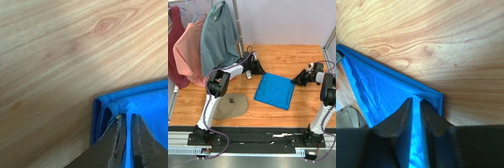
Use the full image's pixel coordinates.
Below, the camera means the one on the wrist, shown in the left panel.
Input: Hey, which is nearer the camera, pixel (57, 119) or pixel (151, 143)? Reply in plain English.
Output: pixel (151, 143)
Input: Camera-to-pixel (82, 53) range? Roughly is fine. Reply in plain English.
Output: Roughly 5 inches from the viewpoint.
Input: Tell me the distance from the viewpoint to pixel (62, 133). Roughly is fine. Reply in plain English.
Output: 5 inches, roughly.
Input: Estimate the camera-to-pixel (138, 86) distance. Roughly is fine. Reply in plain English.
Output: The depth is 6 inches.
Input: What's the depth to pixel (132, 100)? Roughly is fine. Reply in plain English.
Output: Around 6 inches.
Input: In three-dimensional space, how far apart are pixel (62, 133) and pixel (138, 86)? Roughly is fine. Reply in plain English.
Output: Close to 2 inches.
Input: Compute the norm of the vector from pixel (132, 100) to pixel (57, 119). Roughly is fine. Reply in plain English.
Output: Just about 2 inches.
